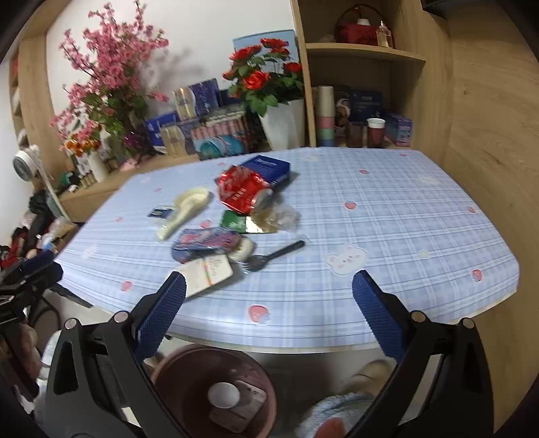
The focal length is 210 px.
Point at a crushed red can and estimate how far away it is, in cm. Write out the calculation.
Position in the image: (244, 190)
Endpoints: (223, 172), (260, 207)
Apparent size = sqrt((260 - 223)**2 + (207 - 172)**2) = 51 px
Actual size ~ 9.8 cm
Depth = focal length * actual size / apparent size = 210 * 9.8 / 51 = 40.4 cm
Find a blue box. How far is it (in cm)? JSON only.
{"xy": [274, 170], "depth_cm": 47.3}
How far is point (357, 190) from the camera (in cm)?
43.5
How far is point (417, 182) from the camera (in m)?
0.433
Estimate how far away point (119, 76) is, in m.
0.645
